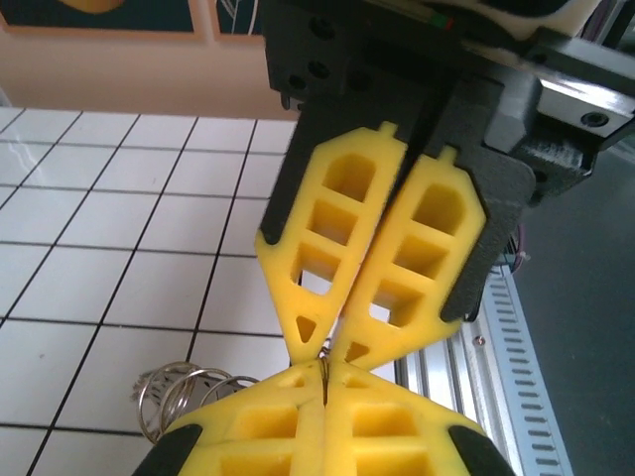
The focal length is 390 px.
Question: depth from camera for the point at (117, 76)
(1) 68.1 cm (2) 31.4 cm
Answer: 1

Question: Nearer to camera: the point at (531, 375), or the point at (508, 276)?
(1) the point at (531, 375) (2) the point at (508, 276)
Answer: 1

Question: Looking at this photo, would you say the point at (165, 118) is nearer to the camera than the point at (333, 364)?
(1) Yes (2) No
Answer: 2

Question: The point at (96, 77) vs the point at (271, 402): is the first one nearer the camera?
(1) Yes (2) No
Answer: 2

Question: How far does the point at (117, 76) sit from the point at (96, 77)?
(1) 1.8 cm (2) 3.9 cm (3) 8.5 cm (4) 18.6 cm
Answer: 2

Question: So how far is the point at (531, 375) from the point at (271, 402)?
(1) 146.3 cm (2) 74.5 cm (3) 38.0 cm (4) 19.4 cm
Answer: 3

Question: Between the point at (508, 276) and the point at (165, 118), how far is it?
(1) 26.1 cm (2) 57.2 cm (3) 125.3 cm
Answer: 2

